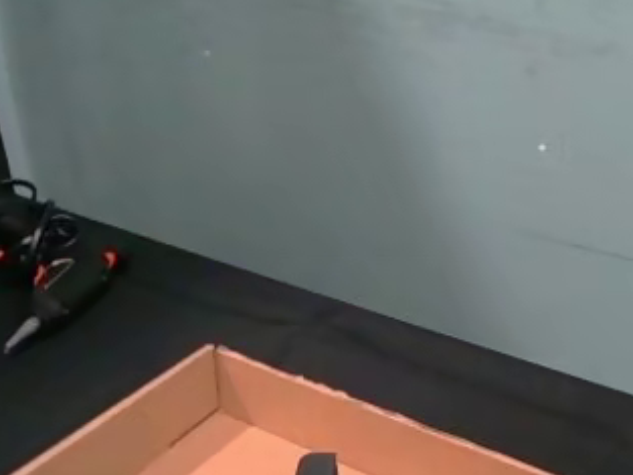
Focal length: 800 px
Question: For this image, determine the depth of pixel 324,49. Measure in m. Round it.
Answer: Looks like 0.81m.

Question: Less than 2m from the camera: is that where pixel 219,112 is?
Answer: Yep.

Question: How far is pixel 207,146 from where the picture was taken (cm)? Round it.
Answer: The depth is 96cm.

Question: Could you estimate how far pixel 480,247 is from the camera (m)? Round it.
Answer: 0.79m, roughly.

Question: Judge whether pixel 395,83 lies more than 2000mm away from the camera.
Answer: Nope.

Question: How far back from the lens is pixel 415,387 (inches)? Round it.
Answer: I'd say 18in.

